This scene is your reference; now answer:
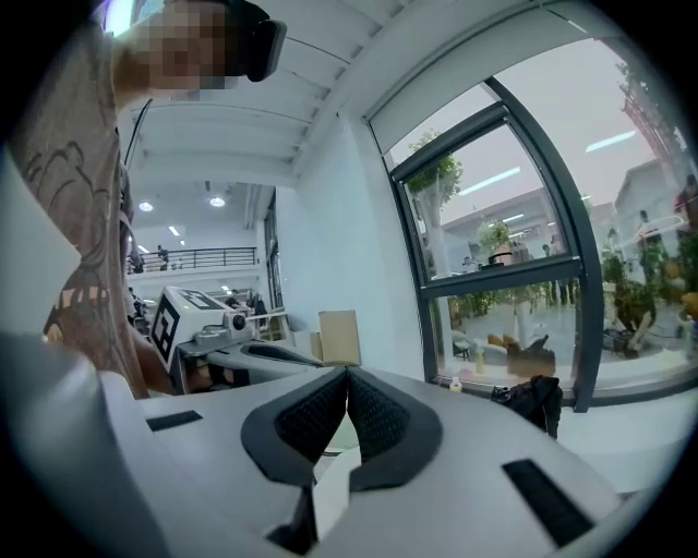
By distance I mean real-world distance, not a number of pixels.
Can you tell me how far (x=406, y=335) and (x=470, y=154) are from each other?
1.10m

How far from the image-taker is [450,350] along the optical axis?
0.93 metres

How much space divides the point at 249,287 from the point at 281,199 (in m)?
3.98

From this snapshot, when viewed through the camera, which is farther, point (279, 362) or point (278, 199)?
point (278, 199)

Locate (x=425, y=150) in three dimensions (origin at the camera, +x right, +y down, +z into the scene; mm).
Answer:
(485, -846, 806)

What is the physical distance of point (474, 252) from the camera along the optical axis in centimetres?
74.3

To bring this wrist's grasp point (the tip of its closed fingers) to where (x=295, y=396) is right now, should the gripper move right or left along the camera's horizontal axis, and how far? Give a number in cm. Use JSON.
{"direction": "left", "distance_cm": 1.8}

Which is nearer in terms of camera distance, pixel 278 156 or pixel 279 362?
pixel 279 362

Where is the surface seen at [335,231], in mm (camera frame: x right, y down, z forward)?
(-103, -421, 1245)

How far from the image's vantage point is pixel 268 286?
5.24 meters

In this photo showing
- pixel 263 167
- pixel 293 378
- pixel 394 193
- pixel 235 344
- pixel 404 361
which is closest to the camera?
pixel 293 378

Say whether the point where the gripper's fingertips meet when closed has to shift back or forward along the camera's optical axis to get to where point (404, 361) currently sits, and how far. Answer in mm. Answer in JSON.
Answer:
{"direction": "forward", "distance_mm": 758}

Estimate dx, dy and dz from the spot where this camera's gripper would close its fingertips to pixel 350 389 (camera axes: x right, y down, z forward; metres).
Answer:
(0.008, 0.015, -0.009)

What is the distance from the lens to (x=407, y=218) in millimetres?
1009

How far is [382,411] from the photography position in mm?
70

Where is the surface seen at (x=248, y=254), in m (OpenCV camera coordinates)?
(-3.746, -1.160, 5.536)

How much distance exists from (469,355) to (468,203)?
2.928 ft

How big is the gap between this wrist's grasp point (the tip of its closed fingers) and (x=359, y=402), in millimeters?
30

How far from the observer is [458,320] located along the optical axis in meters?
0.88

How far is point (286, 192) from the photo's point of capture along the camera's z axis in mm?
2333

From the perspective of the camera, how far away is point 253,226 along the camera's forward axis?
5694 mm

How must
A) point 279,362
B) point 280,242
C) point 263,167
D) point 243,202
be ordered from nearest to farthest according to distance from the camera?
point 279,362 < point 263,167 < point 280,242 < point 243,202

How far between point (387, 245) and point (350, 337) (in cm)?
70.0

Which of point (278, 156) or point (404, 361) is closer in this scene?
point (404, 361)

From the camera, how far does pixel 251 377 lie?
110mm

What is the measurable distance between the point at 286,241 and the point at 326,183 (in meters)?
1.36

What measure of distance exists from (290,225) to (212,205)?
205.69 inches
